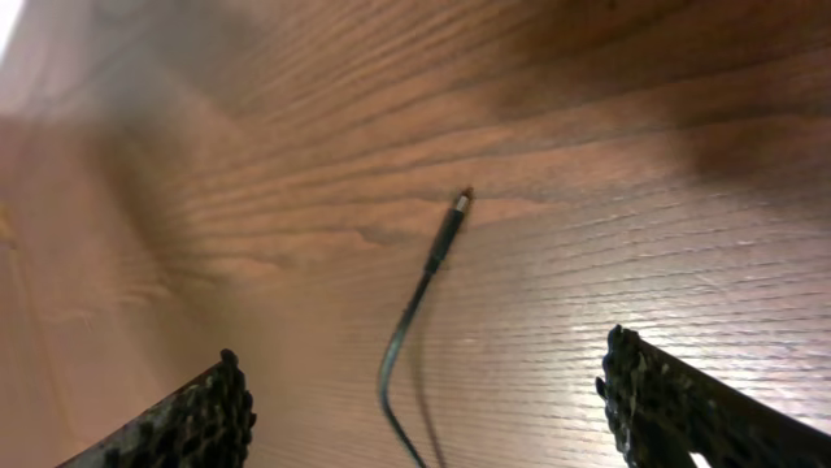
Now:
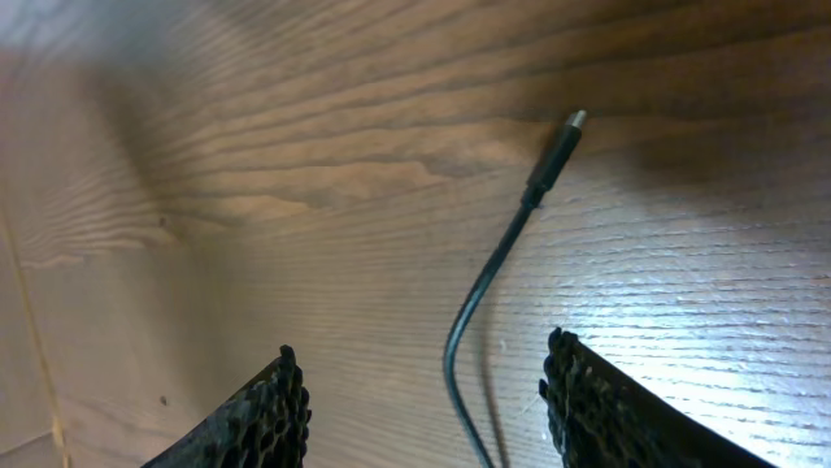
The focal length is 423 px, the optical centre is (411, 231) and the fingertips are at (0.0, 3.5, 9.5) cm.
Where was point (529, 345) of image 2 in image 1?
[455, 377]
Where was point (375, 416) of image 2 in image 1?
[344, 443]
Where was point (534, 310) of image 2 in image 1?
[455, 350]
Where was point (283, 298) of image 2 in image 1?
[263, 343]
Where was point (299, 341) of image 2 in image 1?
[276, 379]
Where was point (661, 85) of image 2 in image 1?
[517, 175]
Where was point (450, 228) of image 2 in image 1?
[385, 285]
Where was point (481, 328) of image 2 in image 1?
[416, 365]
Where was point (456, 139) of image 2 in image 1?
[382, 214]
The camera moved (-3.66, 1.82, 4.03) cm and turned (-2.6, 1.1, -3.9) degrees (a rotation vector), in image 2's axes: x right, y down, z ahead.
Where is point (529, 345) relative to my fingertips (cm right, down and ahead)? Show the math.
Same point in image 1: (455, 377)
Lens distortion: small
Corrected for the turn = (455, 377) rotated by (2.6, -1.1, 3.9) degrees = (437, 358)
Disparity in x = 437 - 529 = -92 px
Pixels from centre = 437 - 411 = 26 px
Depth = (focal length · move right - pixels from centre · move ahead) / disparity = (423 · (-3.66) - 26 · 4.03) / (-92) = (-1548.18 - 104.78) / (-92) = -1652.96 / (-92) = 18.0 cm
Right of the camera = (x - centre x) · depth / focal length = (529 - 411) · 18.0 / 423 = 5.0 cm
Down from the camera = (y - centre y) · depth / focal length = (345 - 231) · 18.0 / 423 = 4.9 cm
Offset = (right, down, depth) - fingertips = (5.0, 4.9, 18.0) - (0.0, 3.5, 9.5) = (5.0, 1.4, 8.5) cm
Between the fingers? no
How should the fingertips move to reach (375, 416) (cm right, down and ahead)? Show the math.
Same point in image 1: (344, 443)
Lens distortion: small
Corrected for the turn = (344, 443) rotated by (2.6, -1.1, 3.9) degrees = (324, 415)
Disparity in x = 324 - 375 = -51 px
Pixels from centre = 324 - 411 = -87 px
Depth = (focal length · move right - pixels from centre · move ahead) / disparity = (423 · (-3.66) - (-87) · 4.03) / (-51) = (-1548.18 - (-350.61)) / (-51) = -1197.57 / (-51) = 23.5 cm
Right of the camera = (x - centre x) · depth / focal length = (375 - 411) · 23.5 / 423 = -2.0 cm
Down from the camera = (y - centre y) · depth / focal length = (416 - 231) · 23.5 / 423 = 10.3 cm
Offset = (right, down, depth) - fingertips = (-2.0, 10.3, 23.5) - (0.0, 3.5, 9.5) = (-2.0, 6.8, 14.0) cm
Between the fingers? no
